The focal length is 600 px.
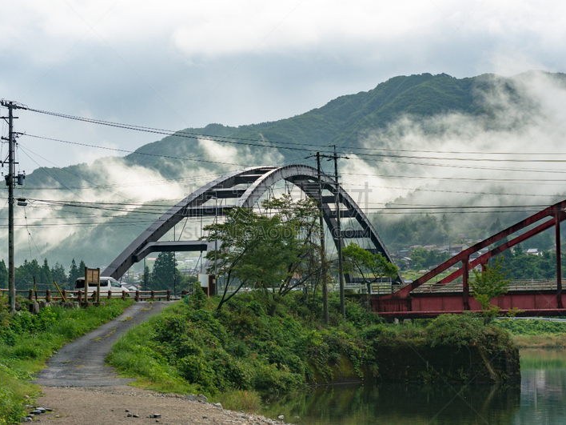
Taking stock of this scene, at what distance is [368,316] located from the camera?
48764 mm

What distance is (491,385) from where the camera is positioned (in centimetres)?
3930

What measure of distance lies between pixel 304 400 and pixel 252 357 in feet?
12.1

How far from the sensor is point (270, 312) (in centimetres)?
4212

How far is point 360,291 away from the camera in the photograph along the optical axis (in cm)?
5364

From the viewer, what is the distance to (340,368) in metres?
39.4

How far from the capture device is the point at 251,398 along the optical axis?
996 inches

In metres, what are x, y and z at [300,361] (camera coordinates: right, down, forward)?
(1.05, 9.10, 36.61)

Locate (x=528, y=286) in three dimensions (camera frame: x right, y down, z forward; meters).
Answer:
(18.58, 5.64, 45.55)

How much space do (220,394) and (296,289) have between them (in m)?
29.8

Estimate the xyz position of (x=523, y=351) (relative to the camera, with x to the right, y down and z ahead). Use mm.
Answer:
(29179, 16904, 72941)

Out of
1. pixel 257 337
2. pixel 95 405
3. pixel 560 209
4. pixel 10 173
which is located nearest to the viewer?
pixel 95 405

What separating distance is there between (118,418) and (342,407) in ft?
59.8

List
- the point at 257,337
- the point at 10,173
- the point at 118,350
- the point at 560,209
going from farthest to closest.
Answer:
the point at 560,209 > the point at 257,337 > the point at 10,173 > the point at 118,350

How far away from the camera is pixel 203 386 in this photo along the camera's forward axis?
24.9 m

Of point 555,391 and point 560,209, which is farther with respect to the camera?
point 560,209

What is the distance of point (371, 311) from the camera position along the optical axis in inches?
1958

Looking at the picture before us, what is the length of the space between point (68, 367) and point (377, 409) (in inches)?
622

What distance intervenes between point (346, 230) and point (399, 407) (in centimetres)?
3779

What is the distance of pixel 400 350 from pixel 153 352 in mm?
21319

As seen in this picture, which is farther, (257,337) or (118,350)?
(257,337)

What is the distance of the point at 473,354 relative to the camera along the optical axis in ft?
132

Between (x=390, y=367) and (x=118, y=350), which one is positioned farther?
(x=390, y=367)
